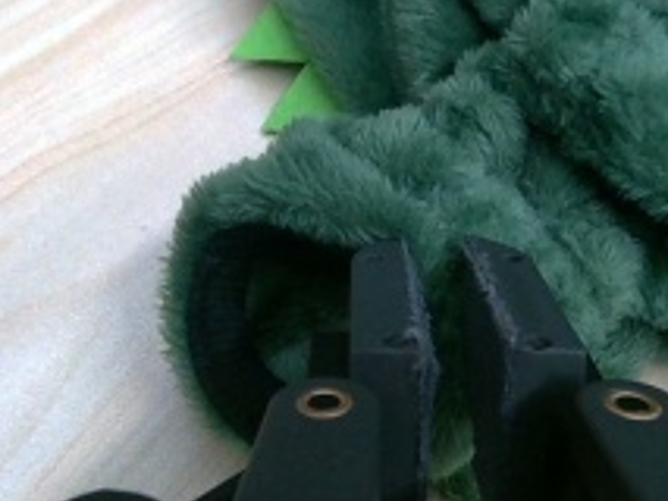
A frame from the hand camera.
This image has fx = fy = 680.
1. Work out whether the bright green tag near (271, 45) or the point at (519, 111) is the more distant one. Use a full sentence.
Of the pair the bright green tag near (271, 45) and the point at (519, 111), the one farther out is the bright green tag near (271, 45).
2. Is a dark cuff in the frame? (yes/no)
yes
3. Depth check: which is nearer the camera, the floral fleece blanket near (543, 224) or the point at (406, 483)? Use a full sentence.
No floral fleece blanket in view, so I can't say.
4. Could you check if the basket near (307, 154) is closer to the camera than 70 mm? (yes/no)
I can't tell, because I don't see any basket.
